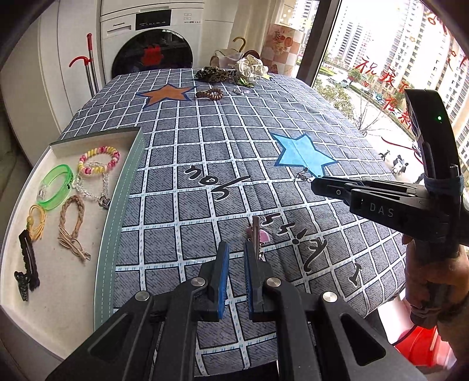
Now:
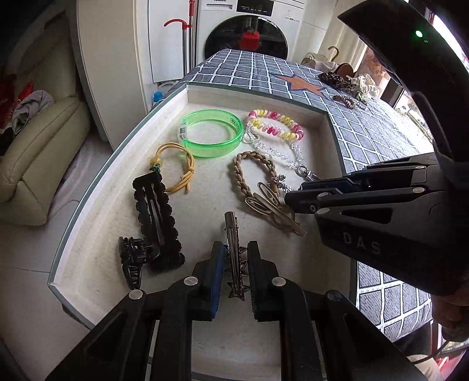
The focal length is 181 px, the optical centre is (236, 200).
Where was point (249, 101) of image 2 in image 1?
[85, 144]
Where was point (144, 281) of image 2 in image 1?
[30, 296]
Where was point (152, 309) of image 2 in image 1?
on the gripper
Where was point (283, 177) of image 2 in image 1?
[85, 212]
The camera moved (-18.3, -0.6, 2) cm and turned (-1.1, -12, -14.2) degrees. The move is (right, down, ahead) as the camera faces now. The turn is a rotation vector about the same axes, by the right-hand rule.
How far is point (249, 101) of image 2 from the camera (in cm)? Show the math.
In image 1: (85, 144)
Lens distortion: too large to triangulate
Depth by eye ≈ 22.4 cm
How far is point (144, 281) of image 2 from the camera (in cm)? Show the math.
In image 1: (30, 296)
Lens distortion: too large to triangulate
Depth by eye ≈ 11.1 cm
